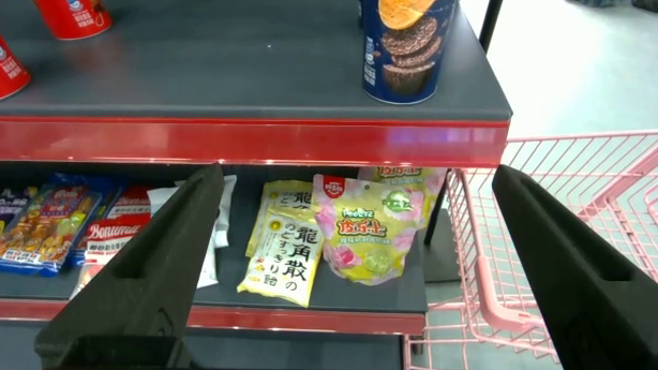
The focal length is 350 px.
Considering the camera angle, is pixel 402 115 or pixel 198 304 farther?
pixel 198 304

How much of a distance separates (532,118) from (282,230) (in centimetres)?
174.8

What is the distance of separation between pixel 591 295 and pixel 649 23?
350.8 centimetres

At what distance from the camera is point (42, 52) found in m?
0.39

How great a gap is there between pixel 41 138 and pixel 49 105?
0.03 metres

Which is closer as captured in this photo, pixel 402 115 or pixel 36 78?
pixel 402 115

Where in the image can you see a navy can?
(405, 43)

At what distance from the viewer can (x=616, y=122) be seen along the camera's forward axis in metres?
1.85

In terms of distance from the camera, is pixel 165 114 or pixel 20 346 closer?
pixel 165 114

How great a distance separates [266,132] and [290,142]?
22 mm

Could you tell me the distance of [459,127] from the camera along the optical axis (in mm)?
289

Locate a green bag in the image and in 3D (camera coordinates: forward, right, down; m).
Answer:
[370, 226], at (0.548, 0.062, 0.065)

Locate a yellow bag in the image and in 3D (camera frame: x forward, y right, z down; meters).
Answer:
(288, 241), at (0.660, -0.077, 0.106)

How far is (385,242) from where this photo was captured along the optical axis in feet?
1.84

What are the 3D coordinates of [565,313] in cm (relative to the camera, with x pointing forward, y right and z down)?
(9.0, 6.0, 3.3)

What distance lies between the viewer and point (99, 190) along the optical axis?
75.7 centimetres

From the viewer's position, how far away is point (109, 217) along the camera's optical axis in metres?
0.71

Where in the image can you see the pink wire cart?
(494, 305)

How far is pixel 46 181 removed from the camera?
79.1 centimetres

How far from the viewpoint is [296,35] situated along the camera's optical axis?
1.306ft

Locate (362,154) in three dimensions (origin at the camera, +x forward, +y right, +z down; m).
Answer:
(0.301, 0.028, -0.025)
